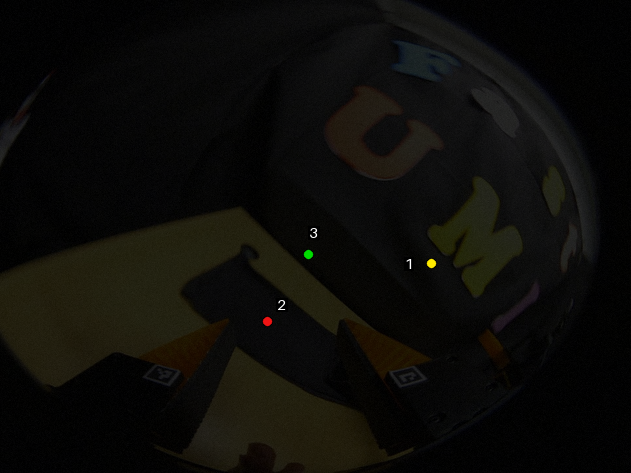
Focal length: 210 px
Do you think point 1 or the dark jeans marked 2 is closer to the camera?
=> The dark jeans marked 2.
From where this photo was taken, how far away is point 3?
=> About 60.8 centimeters.
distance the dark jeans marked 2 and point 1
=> About 47.6 centimeters.
